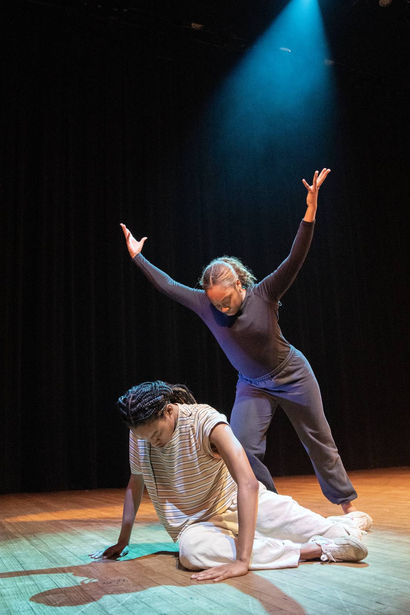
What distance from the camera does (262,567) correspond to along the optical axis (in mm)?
1497

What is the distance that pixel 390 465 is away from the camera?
20.2ft

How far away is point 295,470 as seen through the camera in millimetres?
5615

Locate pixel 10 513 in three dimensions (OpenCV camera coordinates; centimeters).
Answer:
(-112, 119, 314)

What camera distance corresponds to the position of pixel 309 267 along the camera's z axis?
20.7 ft

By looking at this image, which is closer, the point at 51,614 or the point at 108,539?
the point at 51,614

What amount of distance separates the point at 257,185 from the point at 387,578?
529cm

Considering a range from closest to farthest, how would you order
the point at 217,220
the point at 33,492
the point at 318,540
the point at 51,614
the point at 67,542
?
the point at 51,614
the point at 318,540
the point at 67,542
the point at 33,492
the point at 217,220

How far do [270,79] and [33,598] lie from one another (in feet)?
20.3

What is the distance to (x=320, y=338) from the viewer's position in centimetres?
614

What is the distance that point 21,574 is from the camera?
1580 millimetres

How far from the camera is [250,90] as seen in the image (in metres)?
6.35

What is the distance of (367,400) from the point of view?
6218 millimetres

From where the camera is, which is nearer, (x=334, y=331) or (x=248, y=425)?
(x=248, y=425)

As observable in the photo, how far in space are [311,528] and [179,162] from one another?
15.7 feet

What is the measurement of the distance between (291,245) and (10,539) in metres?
4.89

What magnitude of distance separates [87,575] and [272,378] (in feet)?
3.52

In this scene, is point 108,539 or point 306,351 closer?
point 108,539

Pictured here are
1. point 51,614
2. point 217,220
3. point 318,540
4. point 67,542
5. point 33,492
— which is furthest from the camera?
point 217,220

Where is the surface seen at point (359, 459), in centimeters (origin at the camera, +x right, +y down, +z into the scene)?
(171, 168, 599)

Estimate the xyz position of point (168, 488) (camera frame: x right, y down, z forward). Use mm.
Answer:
(-111, 544, 1628)

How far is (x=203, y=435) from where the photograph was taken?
151cm

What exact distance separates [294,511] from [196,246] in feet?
13.9
